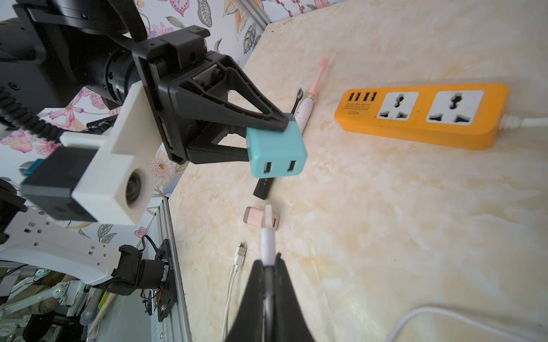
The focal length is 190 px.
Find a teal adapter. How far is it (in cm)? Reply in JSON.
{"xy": [276, 150], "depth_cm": 12.9}
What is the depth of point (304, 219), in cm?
28.6
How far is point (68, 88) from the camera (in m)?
0.161
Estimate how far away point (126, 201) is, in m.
0.102
